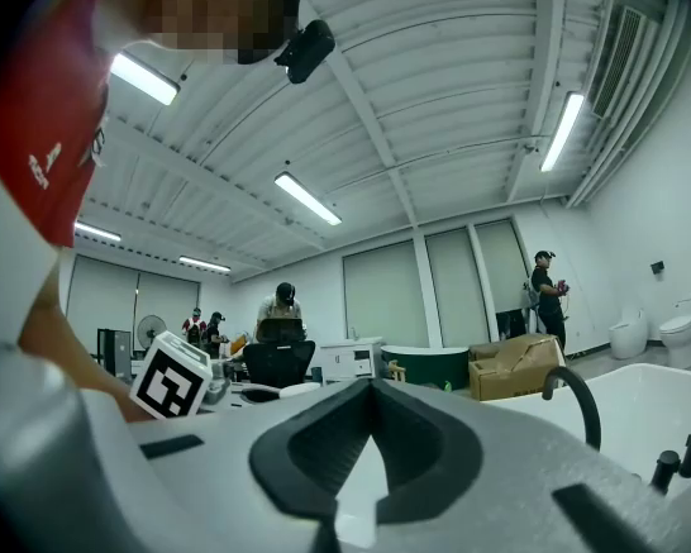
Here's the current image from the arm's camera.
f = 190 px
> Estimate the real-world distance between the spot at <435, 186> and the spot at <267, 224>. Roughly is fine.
2.9 meters
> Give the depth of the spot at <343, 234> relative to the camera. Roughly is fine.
3.9 meters
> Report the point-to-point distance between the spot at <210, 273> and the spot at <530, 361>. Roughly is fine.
7.0 meters
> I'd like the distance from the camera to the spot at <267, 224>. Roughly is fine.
3.4 meters
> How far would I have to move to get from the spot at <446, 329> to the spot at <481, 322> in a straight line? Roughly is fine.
0.6 meters
